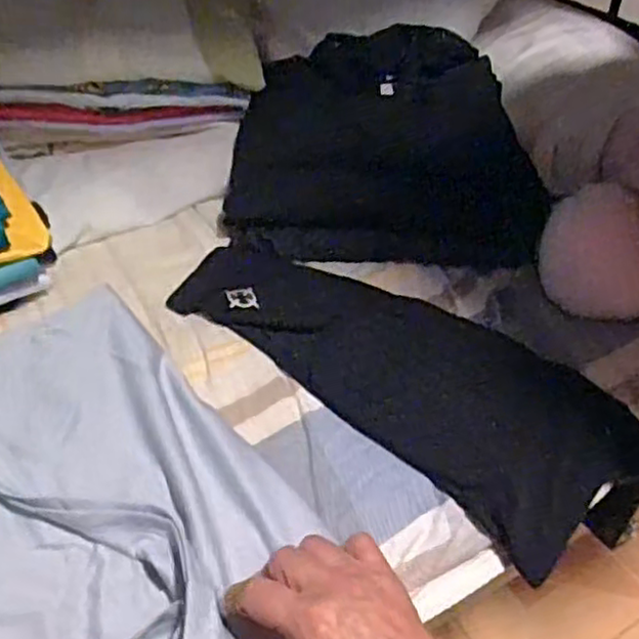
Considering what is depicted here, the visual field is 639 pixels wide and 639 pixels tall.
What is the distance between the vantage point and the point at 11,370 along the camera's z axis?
1.784ft

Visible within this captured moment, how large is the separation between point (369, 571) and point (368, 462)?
123 mm

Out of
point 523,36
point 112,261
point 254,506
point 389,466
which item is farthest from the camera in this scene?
point 523,36

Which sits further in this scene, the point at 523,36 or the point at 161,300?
the point at 523,36

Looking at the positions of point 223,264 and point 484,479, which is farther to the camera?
point 223,264

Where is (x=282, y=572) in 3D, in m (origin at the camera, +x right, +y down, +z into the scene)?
(-0.021, 0.143, 0.402)

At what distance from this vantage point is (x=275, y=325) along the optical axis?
24.07 inches

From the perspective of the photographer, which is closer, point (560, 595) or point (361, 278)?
point (361, 278)

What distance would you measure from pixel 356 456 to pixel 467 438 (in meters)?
0.09

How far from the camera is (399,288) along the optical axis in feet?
2.15

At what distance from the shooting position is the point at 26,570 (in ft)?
1.45

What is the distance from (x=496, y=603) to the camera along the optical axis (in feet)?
2.93

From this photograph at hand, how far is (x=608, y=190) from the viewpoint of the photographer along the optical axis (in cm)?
60.4

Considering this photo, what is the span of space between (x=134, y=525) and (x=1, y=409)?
14.3cm

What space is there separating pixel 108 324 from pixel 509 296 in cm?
34.6

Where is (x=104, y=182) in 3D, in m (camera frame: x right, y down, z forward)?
(-0.218, -0.139, 0.726)

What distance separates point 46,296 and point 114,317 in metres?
0.09

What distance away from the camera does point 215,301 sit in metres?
0.64

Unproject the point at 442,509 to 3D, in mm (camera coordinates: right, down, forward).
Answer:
(89, 137, 514)

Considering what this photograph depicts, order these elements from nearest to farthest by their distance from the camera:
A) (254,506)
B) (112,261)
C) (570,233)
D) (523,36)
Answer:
1. (254,506)
2. (570,233)
3. (112,261)
4. (523,36)

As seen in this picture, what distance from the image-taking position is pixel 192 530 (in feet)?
1.49

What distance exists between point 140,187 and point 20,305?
0.18 m

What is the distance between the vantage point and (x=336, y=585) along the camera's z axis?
383 millimetres
